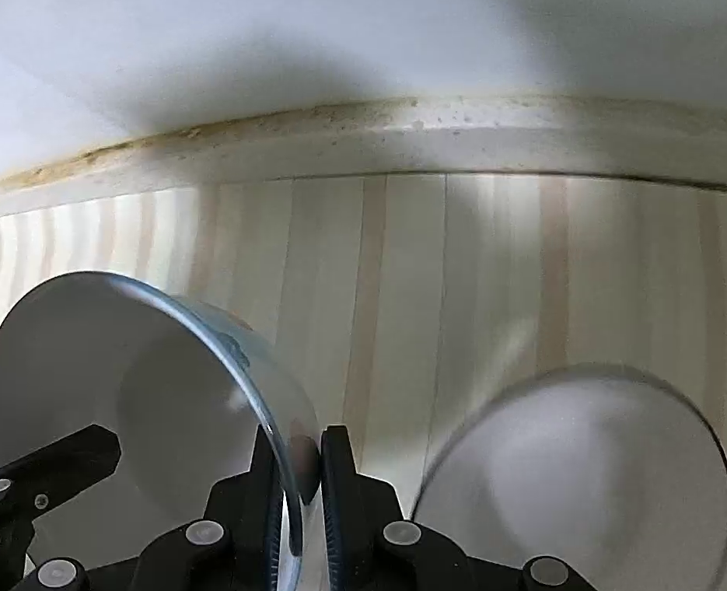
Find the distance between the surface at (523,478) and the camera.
182 mm

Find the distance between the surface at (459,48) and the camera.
154 mm

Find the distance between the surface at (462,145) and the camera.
198 mm

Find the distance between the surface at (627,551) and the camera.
162 mm

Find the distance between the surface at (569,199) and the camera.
198 mm

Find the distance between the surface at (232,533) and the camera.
73 mm

